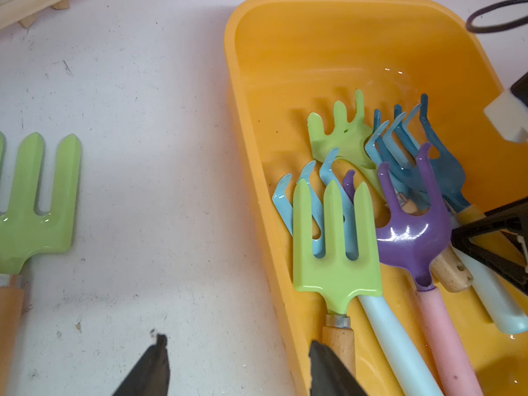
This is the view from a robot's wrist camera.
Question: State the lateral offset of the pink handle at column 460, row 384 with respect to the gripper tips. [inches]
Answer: For the pink handle at column 460, row 384: 6.6in right.

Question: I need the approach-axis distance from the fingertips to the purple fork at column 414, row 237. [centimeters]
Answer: 13.9cm in the pointing direction.

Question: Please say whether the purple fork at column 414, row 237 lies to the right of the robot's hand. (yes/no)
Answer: Yes.

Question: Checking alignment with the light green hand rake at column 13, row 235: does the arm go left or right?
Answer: Left, no doubt.

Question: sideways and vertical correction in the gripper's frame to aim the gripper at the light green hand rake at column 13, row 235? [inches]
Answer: It's 6.0in left and 0.9in down.

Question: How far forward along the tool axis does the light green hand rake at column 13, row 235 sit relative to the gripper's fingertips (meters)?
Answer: 0.104m forward.

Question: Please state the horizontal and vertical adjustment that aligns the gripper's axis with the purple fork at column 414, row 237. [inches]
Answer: It's 5.9in right and 1.9in down in the gripper's frame.

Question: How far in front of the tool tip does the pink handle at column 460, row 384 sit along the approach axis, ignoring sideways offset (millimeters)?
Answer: 71mm or so.

